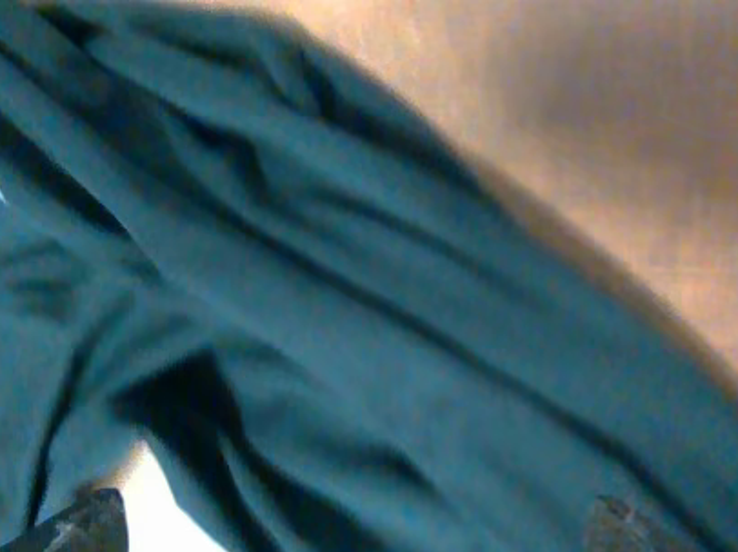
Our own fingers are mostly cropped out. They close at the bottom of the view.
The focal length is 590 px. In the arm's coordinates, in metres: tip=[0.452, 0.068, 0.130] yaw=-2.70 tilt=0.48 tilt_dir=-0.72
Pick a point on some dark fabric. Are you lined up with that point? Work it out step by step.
Dark fabric: pixel (219, 273)
Where the gripper would land: (428, 418)
Error right in the image ≈ -0.084 m
Error up in the image ≈ 0.057 m
Image right, in the arm's axes = (cos(yaw), sin(yaw)) = (cos(-2.70), sin(-2.70)) = (-0.904, -0.427)
Image up, in the arm's axes = (-sin(yaw), cos(yaw)) = (0.427, -0.904)
Move = error right × image right + error up × image up = -0.084 × (-0.904, -0.427) + 0.057 × (0.427, -0.904) = (0.100, -0.016) m
Goal = tip + move = (0.452, 0.068) + (0.100, -0.016) = (0.552, 0.052) m
Distance to move = √(0.100² + (-0.016)²) = 0.101 m
Lined up (within 0.02 m)? 0.101 ≥ 0.02, so no
